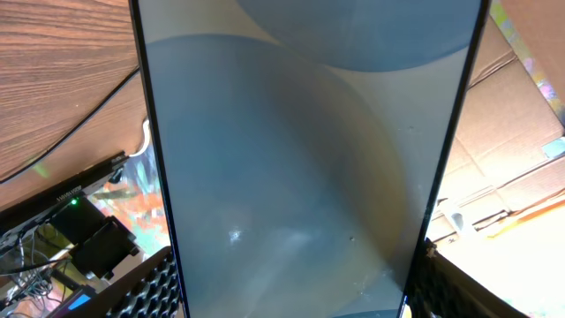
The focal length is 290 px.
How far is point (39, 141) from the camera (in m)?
0.31
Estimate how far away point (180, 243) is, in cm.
8.2
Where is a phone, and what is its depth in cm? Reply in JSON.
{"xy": [305, 89], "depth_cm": 6.6}
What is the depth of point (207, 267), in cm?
8.6
